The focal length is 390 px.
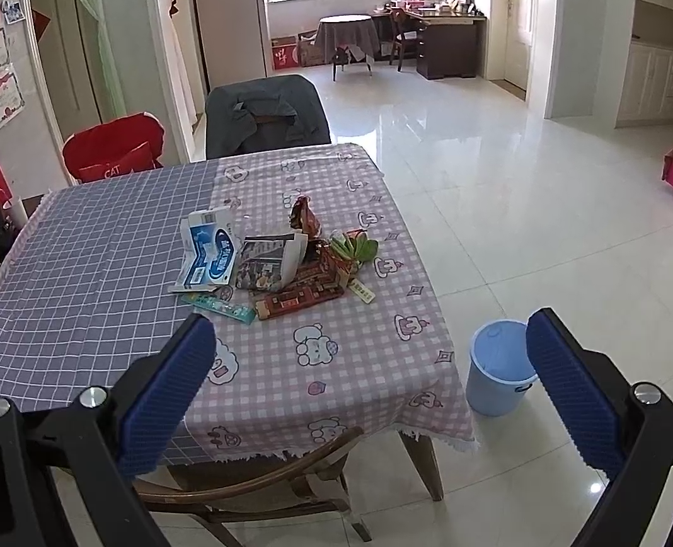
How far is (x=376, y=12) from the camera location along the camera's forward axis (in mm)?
4290

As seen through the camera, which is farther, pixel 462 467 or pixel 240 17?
pixel 240 17

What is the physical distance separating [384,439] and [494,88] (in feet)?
12.543

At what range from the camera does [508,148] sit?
255.6 cm

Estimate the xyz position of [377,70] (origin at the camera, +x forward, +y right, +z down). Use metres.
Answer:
(4.357, 0.481, -2.515)

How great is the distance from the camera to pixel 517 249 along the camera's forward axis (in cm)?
176.3

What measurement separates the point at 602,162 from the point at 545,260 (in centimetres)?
137.6

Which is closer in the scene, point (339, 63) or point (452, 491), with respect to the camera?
point (452, 491)

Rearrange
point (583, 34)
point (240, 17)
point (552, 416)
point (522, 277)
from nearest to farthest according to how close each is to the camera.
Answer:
point (552, 416)
point (522, 277)
point (583, 34)
point (240, 17)

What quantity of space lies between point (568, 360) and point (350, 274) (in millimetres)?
565

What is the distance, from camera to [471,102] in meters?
3.311

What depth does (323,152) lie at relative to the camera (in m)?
1.079

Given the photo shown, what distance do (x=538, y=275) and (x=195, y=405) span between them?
1.574 m

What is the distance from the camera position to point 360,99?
3.508 meters

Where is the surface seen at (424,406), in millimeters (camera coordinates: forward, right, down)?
(568, 130, 210)

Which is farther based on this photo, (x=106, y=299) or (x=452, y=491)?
(x=452, y=491)

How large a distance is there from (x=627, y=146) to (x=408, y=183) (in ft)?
6.775

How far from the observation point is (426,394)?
0.549 m

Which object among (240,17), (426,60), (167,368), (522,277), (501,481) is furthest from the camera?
(426,60)

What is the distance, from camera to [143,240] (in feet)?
2.756

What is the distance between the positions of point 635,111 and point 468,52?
206.7 centimetres

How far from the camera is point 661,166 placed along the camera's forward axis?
2206 millimetres

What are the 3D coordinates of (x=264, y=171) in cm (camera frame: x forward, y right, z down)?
(102.6, -20.0, -27.5)
